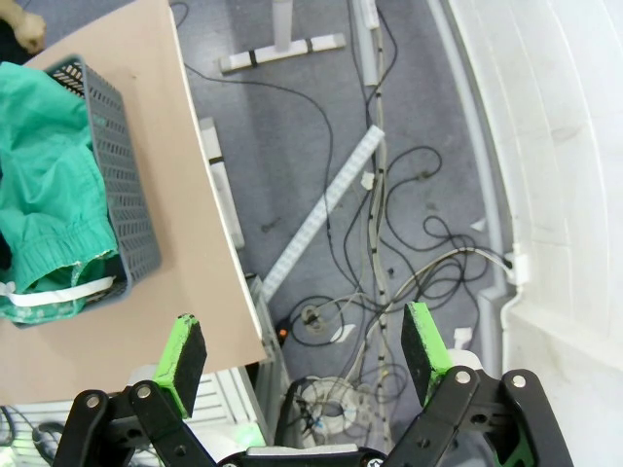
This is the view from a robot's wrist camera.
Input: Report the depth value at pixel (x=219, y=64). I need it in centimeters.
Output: 128.2 cm.
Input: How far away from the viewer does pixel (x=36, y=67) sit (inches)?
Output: 16.3 in.
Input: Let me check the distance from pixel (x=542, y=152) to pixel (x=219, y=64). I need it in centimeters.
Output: 126.6 cm.
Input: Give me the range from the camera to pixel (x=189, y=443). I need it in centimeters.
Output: 7.4 cm.
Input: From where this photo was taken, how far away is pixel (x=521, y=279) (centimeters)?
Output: 128.8 cm.
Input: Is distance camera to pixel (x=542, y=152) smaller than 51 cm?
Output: No.
